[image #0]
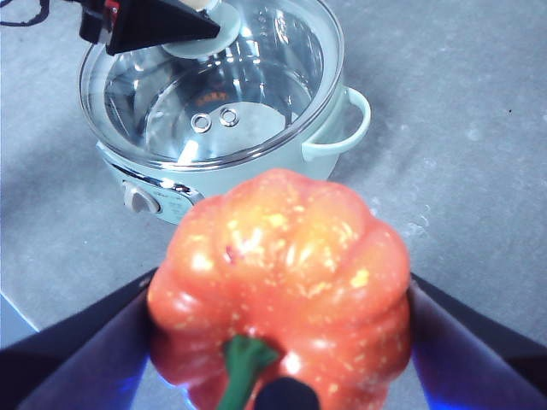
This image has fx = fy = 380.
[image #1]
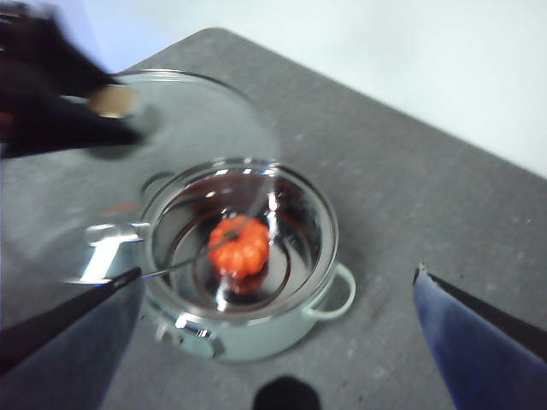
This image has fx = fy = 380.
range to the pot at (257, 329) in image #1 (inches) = 15.7
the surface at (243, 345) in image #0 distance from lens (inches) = 3.6
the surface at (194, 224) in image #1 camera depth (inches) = 21.7
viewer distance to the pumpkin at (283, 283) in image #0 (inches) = 3.5
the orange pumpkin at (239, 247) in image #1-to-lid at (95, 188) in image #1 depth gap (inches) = 7.8
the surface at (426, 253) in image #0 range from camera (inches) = 15.2
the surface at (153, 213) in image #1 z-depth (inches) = 18.9
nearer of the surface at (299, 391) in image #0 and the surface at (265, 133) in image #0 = surface at (299, 391) in image #0
